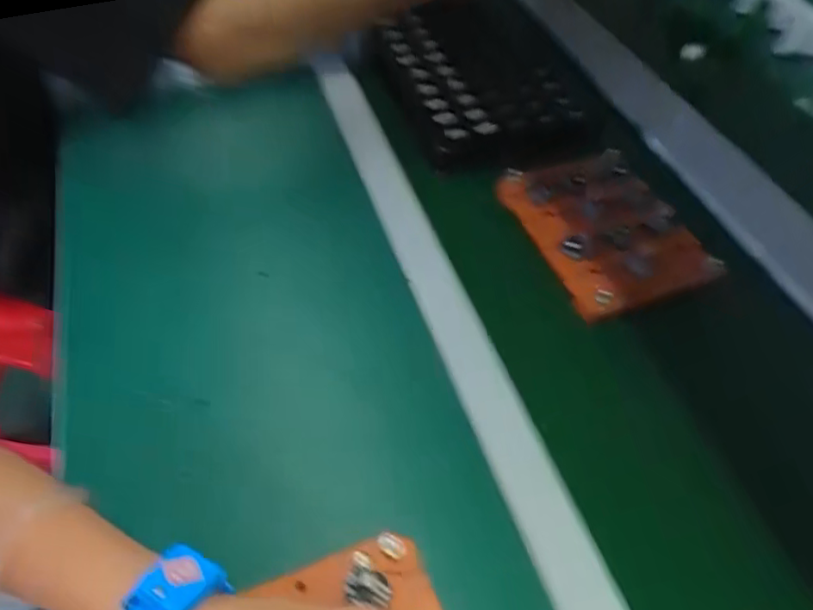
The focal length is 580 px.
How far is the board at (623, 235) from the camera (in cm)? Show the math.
Edges: (496, 183), (724, 272)
Physical span: about 24.2 cm
Span in pixels = sqrt((724 - 496)^2 + (272 - 183)^2) = 245 px
Depth = focal length * physical span / span in pixels = 580 * 24.2 / 245 = 57.3 cm
